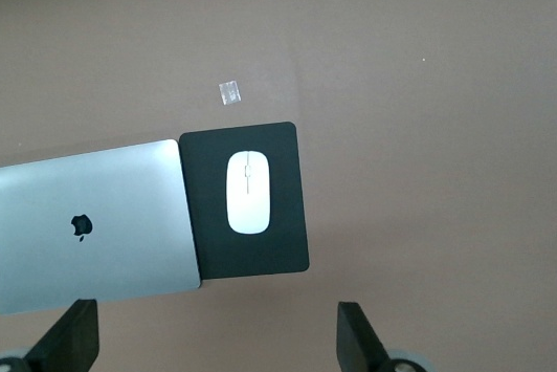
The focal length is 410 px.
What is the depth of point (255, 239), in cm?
56.3
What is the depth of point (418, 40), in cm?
53.4
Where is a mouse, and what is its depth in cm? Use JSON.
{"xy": [248, 192], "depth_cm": 55.5}
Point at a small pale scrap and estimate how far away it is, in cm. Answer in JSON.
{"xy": [230, 92], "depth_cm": 55.6}
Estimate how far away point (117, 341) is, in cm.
58.8
